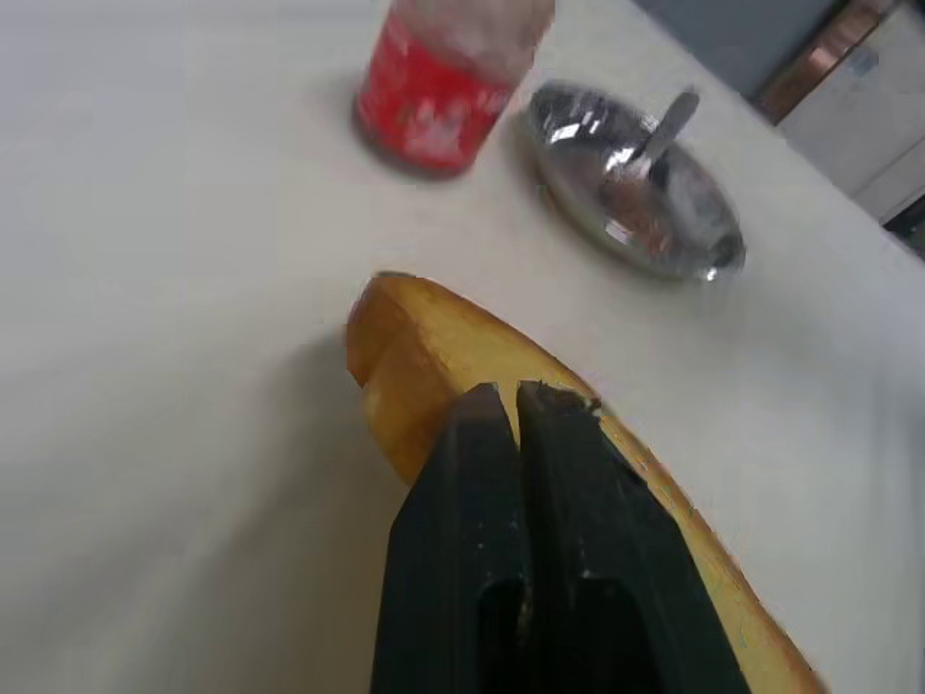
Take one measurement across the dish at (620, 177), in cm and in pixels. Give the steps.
Real size ≈ 13.9 cm
Opposite edges: (538, 92), (718, 278)
Size in pixels = √((718 - 538)² + (278 - 92)²) = 259 px
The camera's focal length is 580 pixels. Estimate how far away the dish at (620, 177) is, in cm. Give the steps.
Depth = focal length · real size / size in pixels = 580 · 13.9 / 259 = 31.1 cm
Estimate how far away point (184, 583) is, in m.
0.126
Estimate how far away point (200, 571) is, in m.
0.128
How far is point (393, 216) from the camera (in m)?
0.230
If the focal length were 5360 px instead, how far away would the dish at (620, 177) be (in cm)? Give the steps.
Depth = focal length · real size / size in pixels = 5360 · 13.9 / 259 = 287.7 cm
